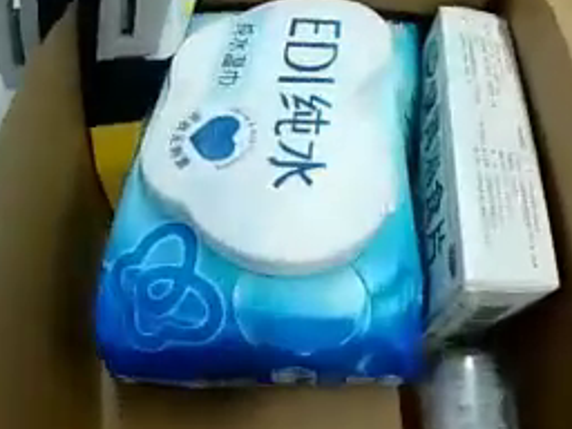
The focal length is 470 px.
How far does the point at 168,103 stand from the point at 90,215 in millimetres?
50

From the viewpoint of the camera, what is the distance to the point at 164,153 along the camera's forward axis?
132mm

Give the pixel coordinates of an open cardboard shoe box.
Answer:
(39, 349)

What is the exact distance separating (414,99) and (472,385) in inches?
3.89

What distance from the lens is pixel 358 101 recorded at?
0.459 ft

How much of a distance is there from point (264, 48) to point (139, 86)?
0.138 ft

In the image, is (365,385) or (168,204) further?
(365,385)

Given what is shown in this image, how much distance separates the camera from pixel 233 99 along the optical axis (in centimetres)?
14.0

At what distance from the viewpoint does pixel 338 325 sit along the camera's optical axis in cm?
11.8

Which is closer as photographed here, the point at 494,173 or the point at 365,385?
the point at 494,173

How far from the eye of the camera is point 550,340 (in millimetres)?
111

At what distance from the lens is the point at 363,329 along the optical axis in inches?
4.64

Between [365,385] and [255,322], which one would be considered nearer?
[255,322]

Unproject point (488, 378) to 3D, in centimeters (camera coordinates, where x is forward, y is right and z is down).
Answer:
(12.6, 6.0, 4.9)

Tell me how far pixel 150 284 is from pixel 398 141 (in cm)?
8.0

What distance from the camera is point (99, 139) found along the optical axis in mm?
156

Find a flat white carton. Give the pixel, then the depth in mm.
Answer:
(485, 168), 124 mm

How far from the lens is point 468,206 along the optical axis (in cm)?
11.8

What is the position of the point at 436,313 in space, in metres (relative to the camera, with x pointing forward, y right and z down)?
(0.125, 0.042, 0.028)

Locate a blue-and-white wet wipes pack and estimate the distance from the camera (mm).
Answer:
[273, 191], 124 mm
